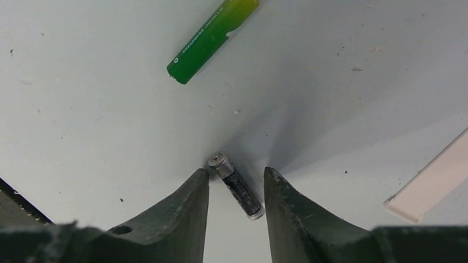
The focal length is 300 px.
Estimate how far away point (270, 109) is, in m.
0.134
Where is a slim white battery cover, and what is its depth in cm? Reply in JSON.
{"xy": [443, 173], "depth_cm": 15.5}
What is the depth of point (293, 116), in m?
0.136
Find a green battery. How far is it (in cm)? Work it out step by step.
Location: (213, 33)
Edge pixels: (202, 25), (223, 44)
Size in the image = √((223 - 202)² + (44 - 25)²) = 28 px
Actual size ≈ 1.0 cm
Distance = focal length · actual size / size in the image = 300 · 1.0 / 28 = 10.7 cm
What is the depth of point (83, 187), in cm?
15.3
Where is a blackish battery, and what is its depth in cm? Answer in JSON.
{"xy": [237, 185], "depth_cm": 15.2}
